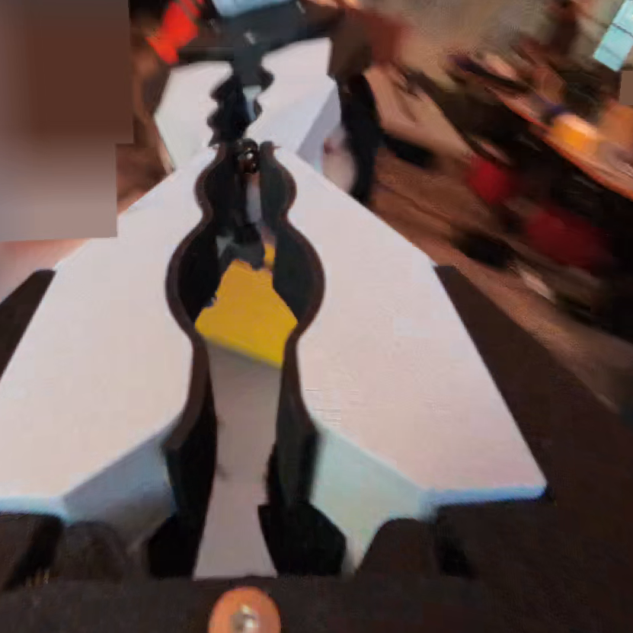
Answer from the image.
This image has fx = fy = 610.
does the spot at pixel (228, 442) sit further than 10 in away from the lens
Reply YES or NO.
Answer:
YES
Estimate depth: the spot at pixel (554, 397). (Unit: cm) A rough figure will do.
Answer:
Around 8 cm
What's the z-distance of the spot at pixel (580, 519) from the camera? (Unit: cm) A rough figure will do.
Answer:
Around 7 cm
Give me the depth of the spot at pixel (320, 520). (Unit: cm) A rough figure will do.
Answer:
Around 49 cm
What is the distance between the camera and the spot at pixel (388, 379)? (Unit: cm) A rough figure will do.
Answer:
Around 8 cm
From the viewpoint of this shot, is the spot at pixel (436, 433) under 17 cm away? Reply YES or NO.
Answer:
YES
